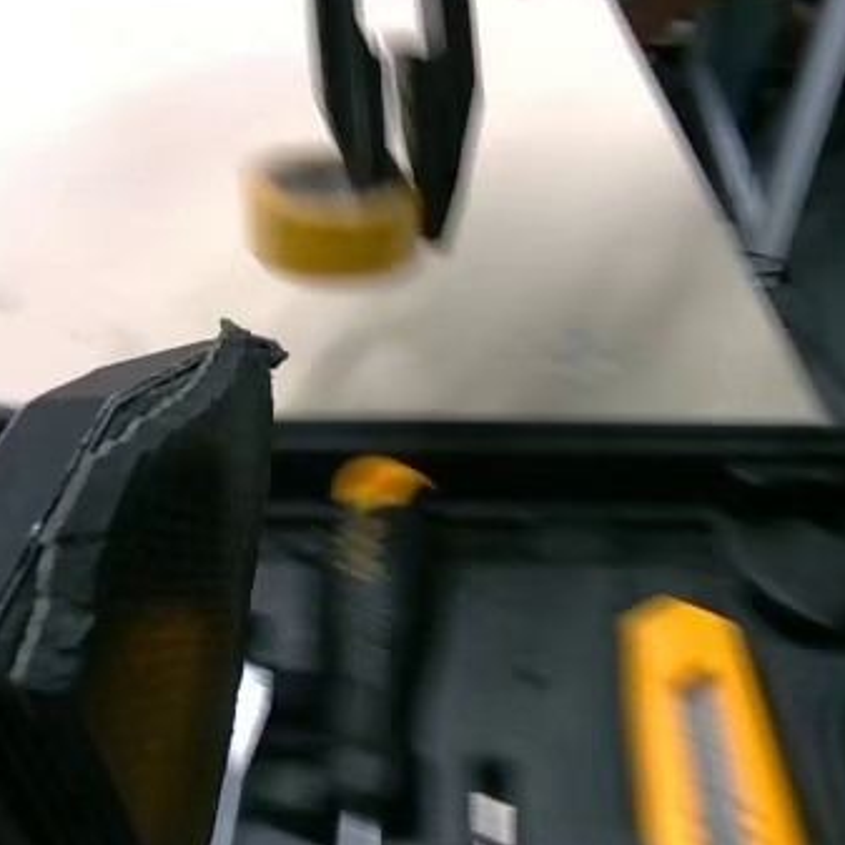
1. What would you say the width of the yellow tape roll @ [314, 224] is, in cm? A rough figure will do. Answer in a sentence.
The real-world width of the yellow tape roll @ [314, 224] is close to 5 cm.
2. How far into the scene is the screwdriver @ [377, 555], counting from the camera, in cm? A rough figure will do. Answer in a sentence.
The screwdriver @ [377, 555] appears at a camera distance of 23 cm.
3. What is the depth value of the yellow tape roll @ [314, 224], in cm? A rough figure will do. Answer in a sentence.
From the viewpoint of this photo, the yellow tape roll @ [314, 224] is 26 cm away.
4. how far the screwdriver @ [377, 555] from the yellow tape roll @ [314, 224]
In cm, please. A rough figure will do. Answer in a sentence.
The vector from the screwdriver @ [377, 555] to the yellow tape roll @ [314, 224] has a length of 9 cm.
